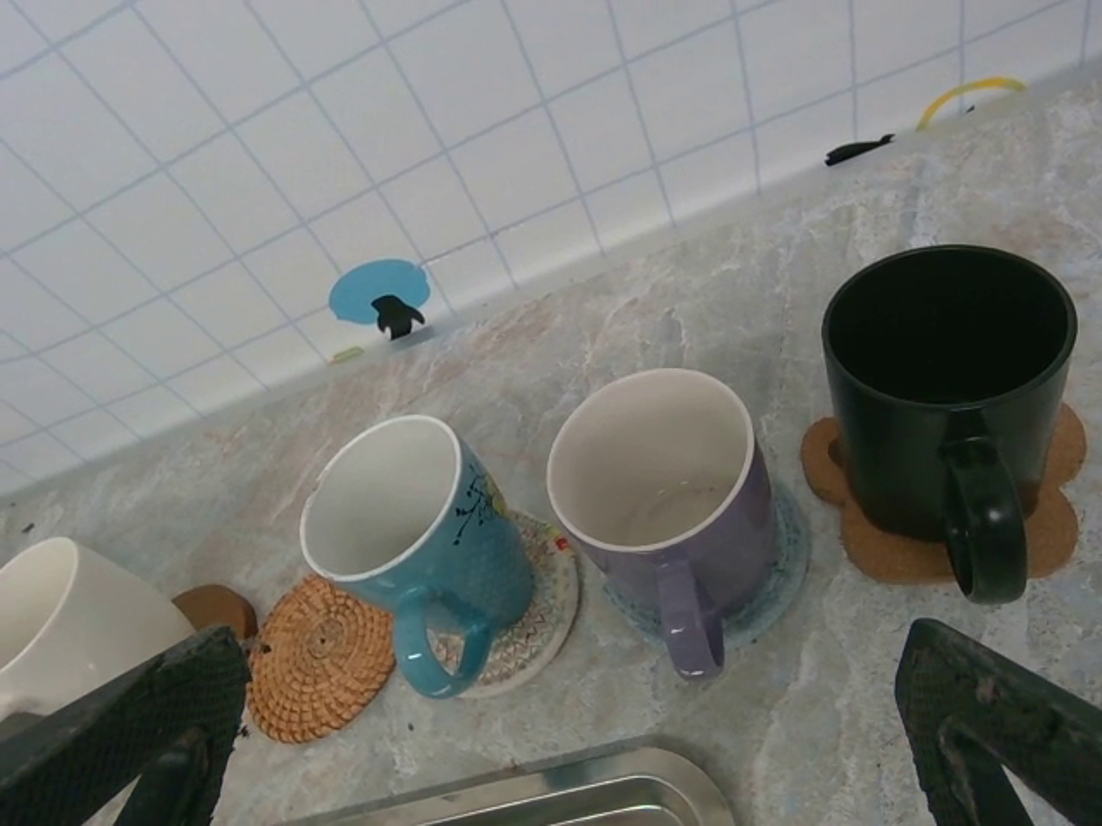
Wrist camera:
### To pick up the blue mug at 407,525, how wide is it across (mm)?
About 71 mm.

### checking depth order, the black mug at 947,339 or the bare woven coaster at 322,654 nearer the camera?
The black mug is nearer the lens.

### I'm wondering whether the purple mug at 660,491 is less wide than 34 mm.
no

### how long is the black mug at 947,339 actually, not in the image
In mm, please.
Roughly 121 mm at its longest.

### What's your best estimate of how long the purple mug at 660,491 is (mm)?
I make the purple mug at 660,491 about 110 mm.

